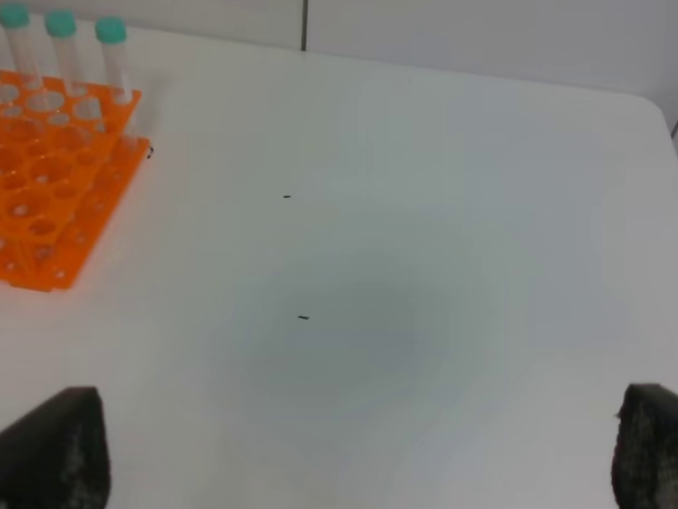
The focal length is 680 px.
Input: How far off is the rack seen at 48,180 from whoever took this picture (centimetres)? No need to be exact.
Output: around 49 centimetres
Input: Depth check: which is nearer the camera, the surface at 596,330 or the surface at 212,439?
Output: the surface at 212,439
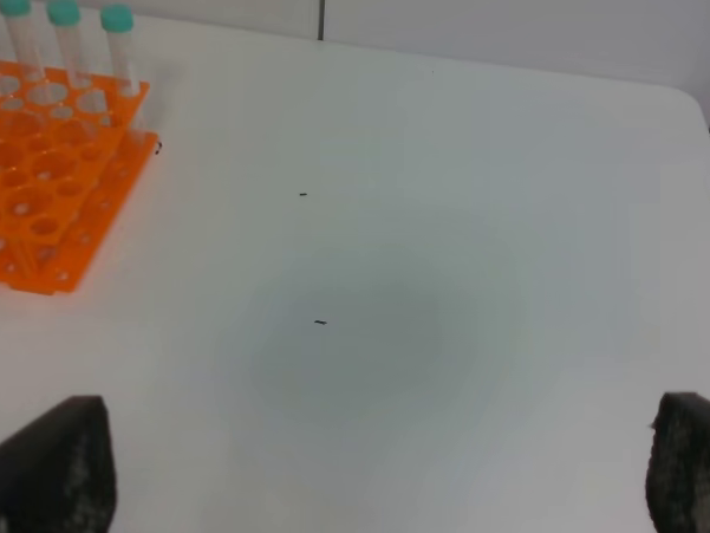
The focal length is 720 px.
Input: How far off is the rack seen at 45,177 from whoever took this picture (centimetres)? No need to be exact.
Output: around 48 centimetres
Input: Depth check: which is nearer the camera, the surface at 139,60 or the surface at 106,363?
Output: the surface at 106,363
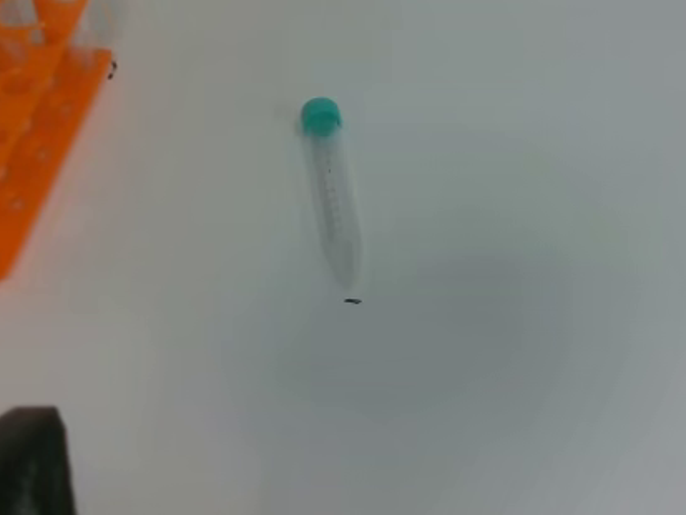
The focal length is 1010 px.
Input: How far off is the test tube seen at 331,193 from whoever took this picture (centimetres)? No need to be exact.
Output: around 53 centimetres
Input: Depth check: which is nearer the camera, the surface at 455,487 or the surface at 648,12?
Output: the surface at 455,487
